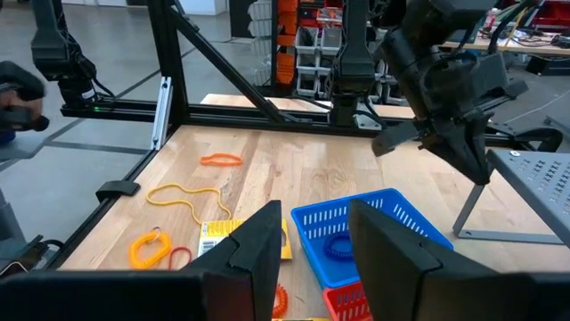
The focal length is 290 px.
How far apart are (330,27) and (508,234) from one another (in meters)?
1.944

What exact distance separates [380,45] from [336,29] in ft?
6.127

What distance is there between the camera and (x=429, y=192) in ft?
1.577

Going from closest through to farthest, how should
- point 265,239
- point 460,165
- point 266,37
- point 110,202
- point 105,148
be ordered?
point 265,239 → point 460,165 → point 110,202 → point 105,148 → point 266,37

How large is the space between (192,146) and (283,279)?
1.114ft

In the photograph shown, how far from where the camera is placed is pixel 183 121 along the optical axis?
25.25 inches

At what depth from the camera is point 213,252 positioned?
0.066 metres

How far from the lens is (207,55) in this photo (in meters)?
0.558

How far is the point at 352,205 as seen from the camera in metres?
0.102

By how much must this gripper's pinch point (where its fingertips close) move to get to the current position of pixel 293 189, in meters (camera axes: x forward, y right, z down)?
(0.366, 0.001, 0.027)

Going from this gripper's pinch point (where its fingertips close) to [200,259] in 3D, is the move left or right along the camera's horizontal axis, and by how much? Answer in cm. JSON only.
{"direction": "left", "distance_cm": 2.9}

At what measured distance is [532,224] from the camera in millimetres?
423

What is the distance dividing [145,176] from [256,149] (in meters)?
0.206

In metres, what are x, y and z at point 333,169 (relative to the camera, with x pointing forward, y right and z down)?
(0.524, 0.085, 0.015)

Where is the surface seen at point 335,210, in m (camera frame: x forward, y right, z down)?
(0.376, 0.064, 0.064)

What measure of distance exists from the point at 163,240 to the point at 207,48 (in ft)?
1.192

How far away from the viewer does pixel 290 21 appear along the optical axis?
2.324 m

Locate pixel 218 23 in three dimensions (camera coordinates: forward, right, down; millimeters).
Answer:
(4932, -1161, -2366)

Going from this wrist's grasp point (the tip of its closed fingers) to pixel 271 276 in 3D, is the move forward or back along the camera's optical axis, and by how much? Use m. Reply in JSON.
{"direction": "back", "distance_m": 0.028}

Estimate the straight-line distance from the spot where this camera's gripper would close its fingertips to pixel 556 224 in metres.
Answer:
0.257

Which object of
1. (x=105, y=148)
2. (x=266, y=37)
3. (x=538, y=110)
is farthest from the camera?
(x=538, y=110)

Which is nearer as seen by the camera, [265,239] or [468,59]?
[265,239]

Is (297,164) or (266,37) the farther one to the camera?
(266,37)

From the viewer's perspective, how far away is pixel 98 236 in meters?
0.380

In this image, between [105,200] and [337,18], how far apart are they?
6.490 ft

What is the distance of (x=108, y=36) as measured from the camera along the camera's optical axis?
14.248ft
